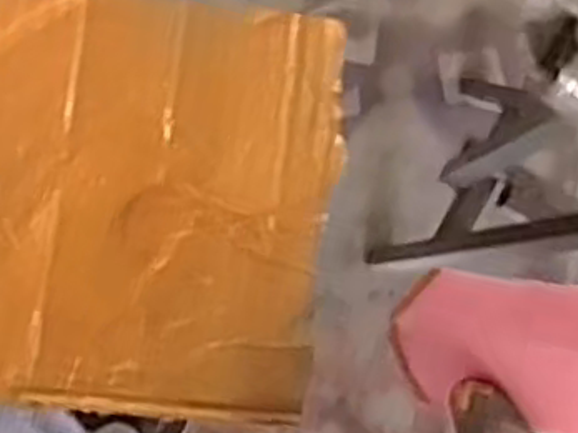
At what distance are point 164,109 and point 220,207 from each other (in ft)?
0.144

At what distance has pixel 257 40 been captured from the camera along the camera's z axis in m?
0.403

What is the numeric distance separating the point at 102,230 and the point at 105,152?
0.030 metres

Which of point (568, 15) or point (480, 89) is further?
point (480, 89)

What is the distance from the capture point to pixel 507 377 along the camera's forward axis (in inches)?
12.92

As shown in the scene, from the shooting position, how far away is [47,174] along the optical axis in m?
0.387

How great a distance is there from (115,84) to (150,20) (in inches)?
1.13

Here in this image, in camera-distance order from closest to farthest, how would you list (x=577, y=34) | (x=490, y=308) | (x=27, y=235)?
1. (x=490, y=308)
2. (x=27, y=235)
3. (x=577, y=34)

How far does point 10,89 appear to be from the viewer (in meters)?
0.383

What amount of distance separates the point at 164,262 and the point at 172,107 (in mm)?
60

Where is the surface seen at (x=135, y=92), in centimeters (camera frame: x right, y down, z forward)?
(-5.9, -4.8, 39.4)

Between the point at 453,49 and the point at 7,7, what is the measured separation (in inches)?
48.91

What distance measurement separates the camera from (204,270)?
0.395 meters

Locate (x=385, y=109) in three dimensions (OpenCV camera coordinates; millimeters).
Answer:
(144, -161, 1533)

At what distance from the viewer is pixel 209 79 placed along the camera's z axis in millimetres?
400

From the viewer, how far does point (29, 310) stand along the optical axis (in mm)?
384

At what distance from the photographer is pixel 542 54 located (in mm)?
849

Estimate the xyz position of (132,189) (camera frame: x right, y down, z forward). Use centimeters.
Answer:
(-6.0, -1.1, 39.2)

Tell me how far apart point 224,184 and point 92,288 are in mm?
64

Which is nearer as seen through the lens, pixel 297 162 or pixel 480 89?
pixel 297 162

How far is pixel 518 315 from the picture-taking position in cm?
32.4

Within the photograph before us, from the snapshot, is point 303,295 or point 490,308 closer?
point 490,308

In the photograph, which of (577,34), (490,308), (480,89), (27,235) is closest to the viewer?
(490,308)
